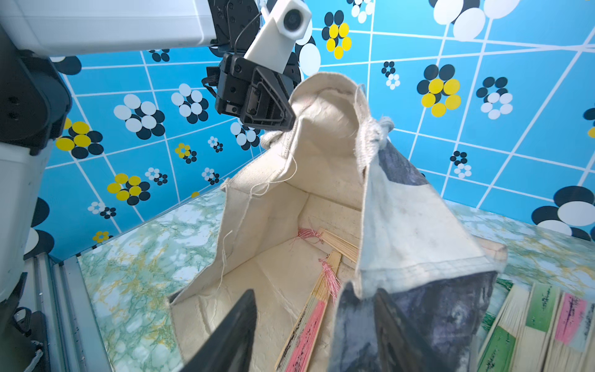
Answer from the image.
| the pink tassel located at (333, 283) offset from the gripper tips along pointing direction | 0.205 metres. |
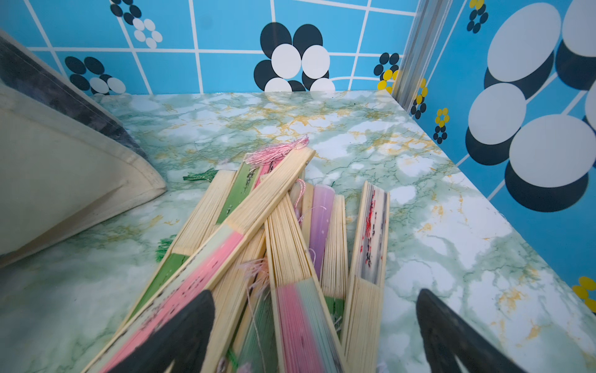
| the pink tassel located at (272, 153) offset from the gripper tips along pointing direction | 0.182 metres. |
